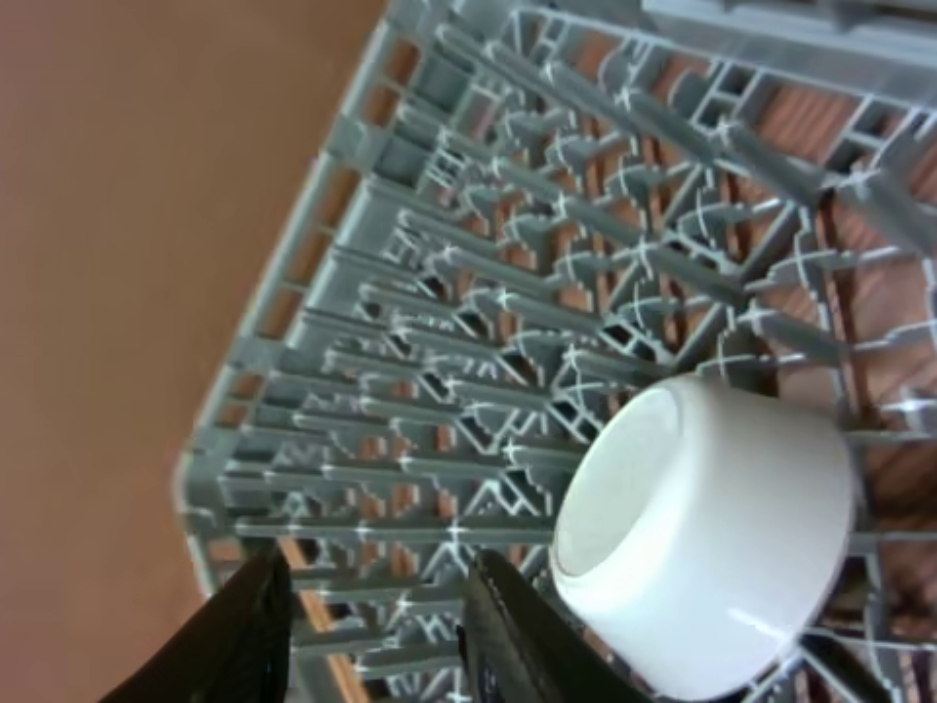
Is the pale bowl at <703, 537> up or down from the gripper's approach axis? down
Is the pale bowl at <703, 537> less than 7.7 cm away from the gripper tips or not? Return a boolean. false
